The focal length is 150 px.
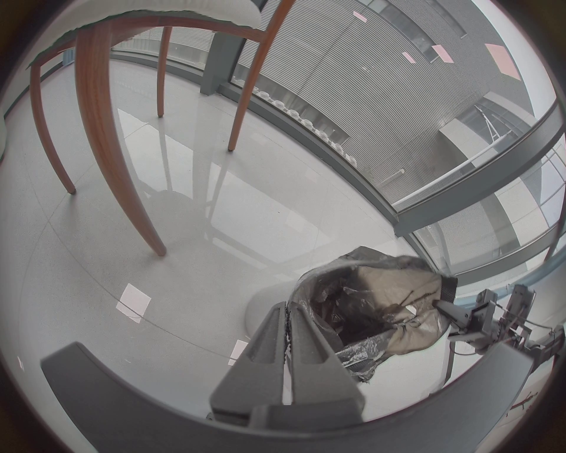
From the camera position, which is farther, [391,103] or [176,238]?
[391,103]

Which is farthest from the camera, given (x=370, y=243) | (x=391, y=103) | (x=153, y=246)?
(x=370, y=243)

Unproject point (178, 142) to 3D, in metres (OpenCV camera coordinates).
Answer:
(-0.330, -0.266, 0.385)

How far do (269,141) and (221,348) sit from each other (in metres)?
0.712

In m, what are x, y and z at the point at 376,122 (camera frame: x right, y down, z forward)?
(0.411, -0.465, 0.533)

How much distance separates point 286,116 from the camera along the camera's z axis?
0.661 meters

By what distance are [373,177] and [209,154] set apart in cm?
80.1

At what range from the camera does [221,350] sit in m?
0.280

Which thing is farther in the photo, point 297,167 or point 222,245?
point 297,167

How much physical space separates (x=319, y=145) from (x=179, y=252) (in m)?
0.744

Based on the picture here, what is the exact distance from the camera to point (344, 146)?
2.244ft

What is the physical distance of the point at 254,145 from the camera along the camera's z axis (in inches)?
21.07

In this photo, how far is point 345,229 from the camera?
0.630 meters

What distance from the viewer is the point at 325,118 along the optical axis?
612mm

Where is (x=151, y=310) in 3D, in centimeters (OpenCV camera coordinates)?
(-28.6, 18.1, 24.1)

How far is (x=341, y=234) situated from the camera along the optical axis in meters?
0.607

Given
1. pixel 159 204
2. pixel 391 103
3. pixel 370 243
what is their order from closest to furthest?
pixel 159 204 < pixel 391 103 < pixel 370 243

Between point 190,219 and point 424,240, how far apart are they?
155.2cm

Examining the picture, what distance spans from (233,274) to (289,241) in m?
0.194

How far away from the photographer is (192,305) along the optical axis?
289 millimetres

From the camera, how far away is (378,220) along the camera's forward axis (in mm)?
851

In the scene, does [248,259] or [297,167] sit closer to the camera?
[248,259]

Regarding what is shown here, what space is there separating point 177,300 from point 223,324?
11.6 cm
